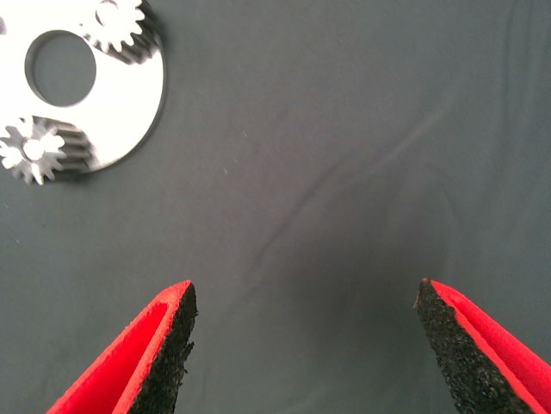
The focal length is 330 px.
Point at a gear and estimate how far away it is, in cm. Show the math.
Position in the image: (37, 147)
Opposite edges: (45, 118), (45, 176)
Size in pixels = 176 - 118 = 58 px
True size ~ 3.4 cm
Depth = focal length * true size / size in pixels = 330 * 3.4 / 58 = 19.3 cm
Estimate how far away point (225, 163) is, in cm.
23.4
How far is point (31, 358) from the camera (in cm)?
25.5
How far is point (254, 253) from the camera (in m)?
0.243
